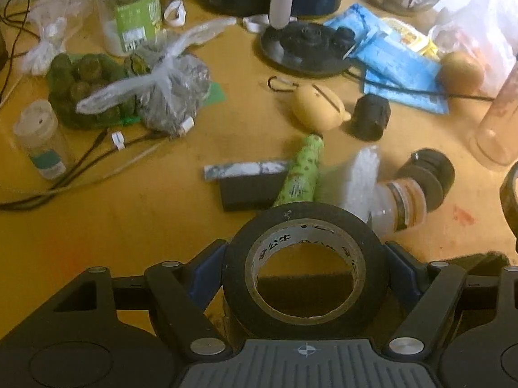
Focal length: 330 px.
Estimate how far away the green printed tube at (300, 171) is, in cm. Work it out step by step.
True span ≈ 2.7 cm
Opposite edges: (289, 167), (317, 179)
Apparent span = √((317 - 289)² + (179 - 167)²) = 30 px
Depth = focal length × true span / apparent span = 330 × 2.7 / 30 = 29.7 cm
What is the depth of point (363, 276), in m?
0.116
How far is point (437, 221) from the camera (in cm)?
32.0
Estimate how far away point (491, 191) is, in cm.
35.8
